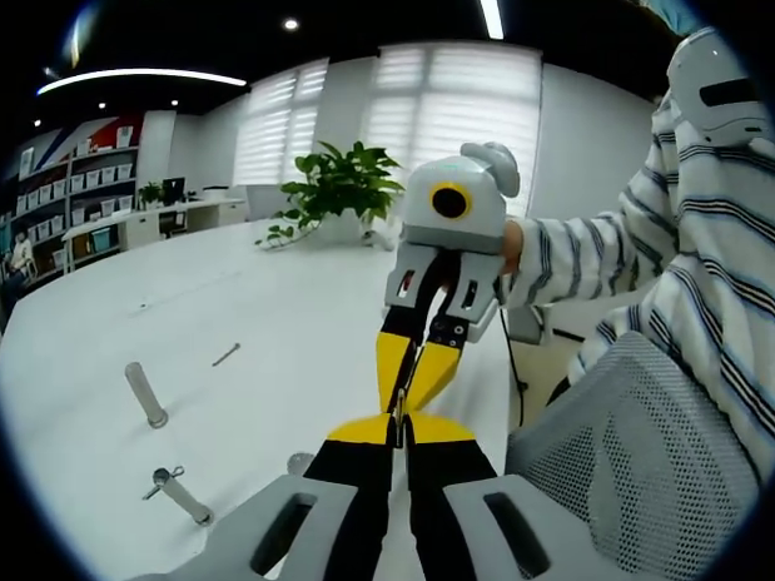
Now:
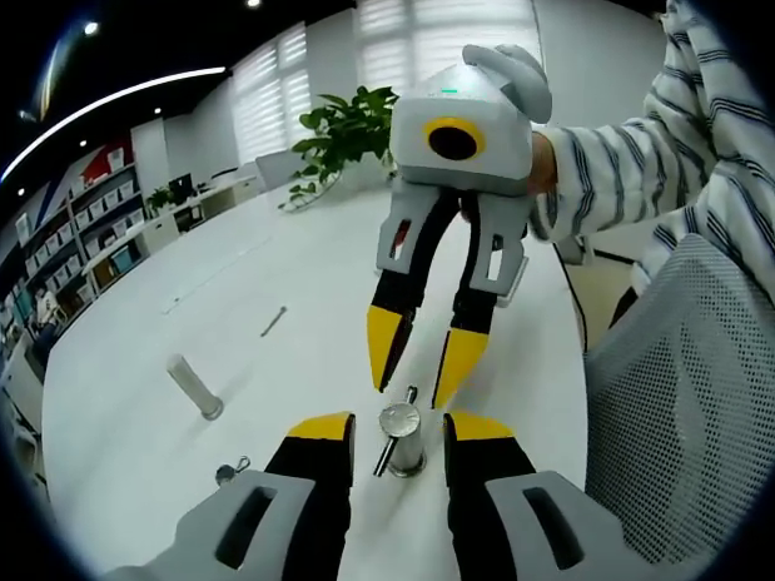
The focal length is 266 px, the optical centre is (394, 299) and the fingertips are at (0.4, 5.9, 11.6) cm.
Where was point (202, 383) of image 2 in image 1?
[153, 393]
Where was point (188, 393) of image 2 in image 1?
[139, 399]
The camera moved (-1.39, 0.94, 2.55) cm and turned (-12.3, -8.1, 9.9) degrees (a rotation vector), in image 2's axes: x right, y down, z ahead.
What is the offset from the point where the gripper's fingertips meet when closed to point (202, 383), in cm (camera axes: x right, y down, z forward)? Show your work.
In image 1: (153, 393)
Lens distortion: too large to triangulate
Depth by eye ~ 17.7 cm
Right of the camera ~ -16.6 cm
Down from the camera ~ 7.3 cm
Offset = (right, down, depth) - fingertips = (-16.6, 7.3, 17.7) - (0.4, 5.9, 11.6) = (-17.0, 1.4, 6.1) cm
Between the fingers? no
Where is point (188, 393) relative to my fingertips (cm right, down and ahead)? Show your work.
In image 1: (139, 399)
Lens distortion: too large to triangulate
Depth by eye ~ 16.0 cm
Right of the camera ~ -17.1 cm
Down from the camera ~ 7.8 cm
Offset = (right, down, depth) - fingertips = (-17.1, 7.8, 16.0) - (0.4, 5.9, 11.6) = (-17.5, 1.9, 4.4) cm
Between the fingers? no
